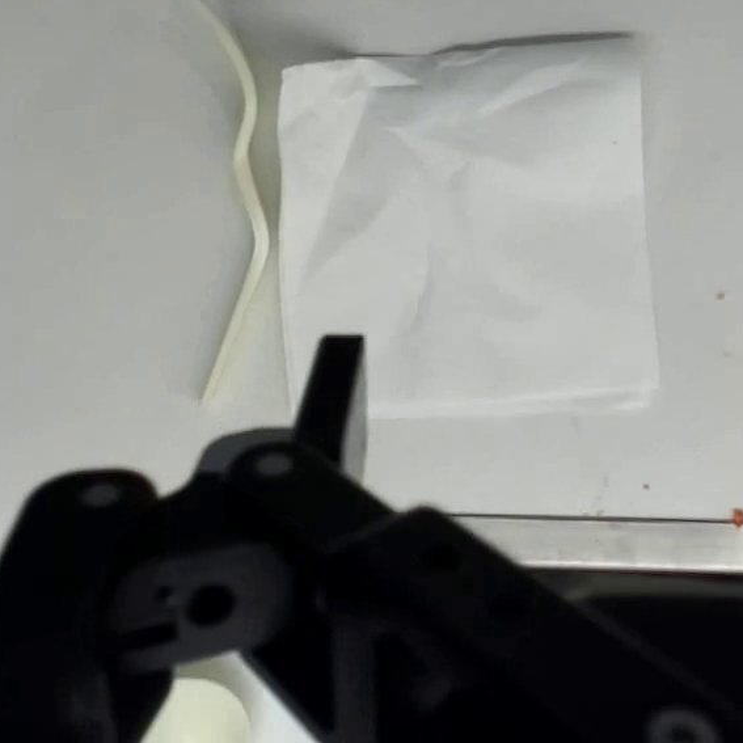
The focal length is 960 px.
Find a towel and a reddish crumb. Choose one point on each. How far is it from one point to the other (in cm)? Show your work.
Towel: at (463, 233), depth ≈ 31.9 cm
Reddish crumb: at (739, 518), depth ≈ 32.4 cm
Offset in the image plane ≈ 13.4 cm
Depth offset = 32.4 - 31.9 = 0.5 cm
Total distance = √(offset in the image plane² + depth offset²) = √(13.4² + 0.5²) = 13.4 cm
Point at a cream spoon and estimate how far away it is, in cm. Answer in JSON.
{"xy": [243, 152], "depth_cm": 30.9}
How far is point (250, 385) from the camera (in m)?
0.330
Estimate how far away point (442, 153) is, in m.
0.316
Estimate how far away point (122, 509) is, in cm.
10.5
